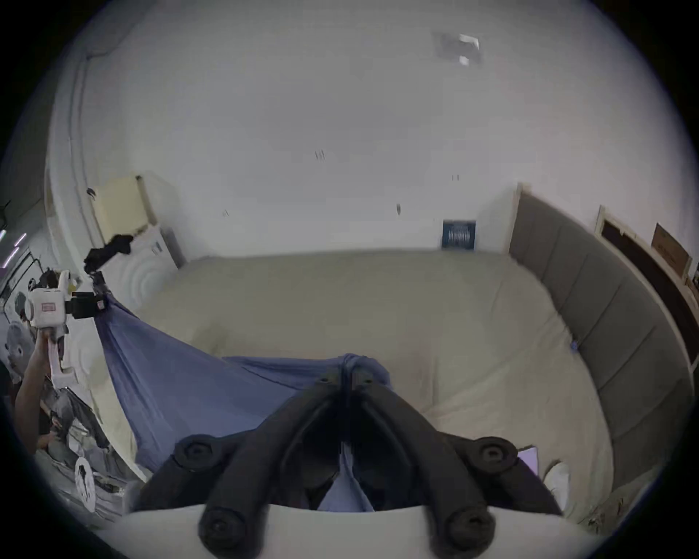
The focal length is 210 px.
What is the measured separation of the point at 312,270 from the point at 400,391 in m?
0.635

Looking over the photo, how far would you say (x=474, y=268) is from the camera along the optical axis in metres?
0.760

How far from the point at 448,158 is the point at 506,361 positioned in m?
0.822

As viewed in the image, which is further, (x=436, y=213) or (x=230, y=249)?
(x=230, y=249)

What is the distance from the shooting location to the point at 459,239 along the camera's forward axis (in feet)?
3.135

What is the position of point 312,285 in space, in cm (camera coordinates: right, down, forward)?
(-14.7, 2.2, 81.0)

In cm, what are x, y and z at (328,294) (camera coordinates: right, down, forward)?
(-7.8, 5.4, 75.1)

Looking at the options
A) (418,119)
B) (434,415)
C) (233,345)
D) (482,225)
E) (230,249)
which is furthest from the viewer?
(230,249)

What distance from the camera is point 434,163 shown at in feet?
2.536

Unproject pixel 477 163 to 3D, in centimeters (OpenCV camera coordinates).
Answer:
(57.8, -52.9, 72.6)

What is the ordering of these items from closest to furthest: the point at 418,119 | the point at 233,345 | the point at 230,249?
the point at 233,345 → the point at 418,119 → the point at 230,249

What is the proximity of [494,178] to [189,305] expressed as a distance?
1.553 meters

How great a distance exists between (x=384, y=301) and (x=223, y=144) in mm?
1121

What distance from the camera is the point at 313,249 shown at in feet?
3.648

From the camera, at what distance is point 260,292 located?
81.3 centimetres

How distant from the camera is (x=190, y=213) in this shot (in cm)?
107.8

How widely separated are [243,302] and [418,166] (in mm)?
940

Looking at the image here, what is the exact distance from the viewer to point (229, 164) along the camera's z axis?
2.873 ft

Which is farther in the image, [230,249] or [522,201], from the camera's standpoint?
[230,249]

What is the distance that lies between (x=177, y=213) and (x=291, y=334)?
131.6cm

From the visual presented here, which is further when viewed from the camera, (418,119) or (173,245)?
(173,245)

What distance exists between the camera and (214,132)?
765 mm

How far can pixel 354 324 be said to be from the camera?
61.5 cm
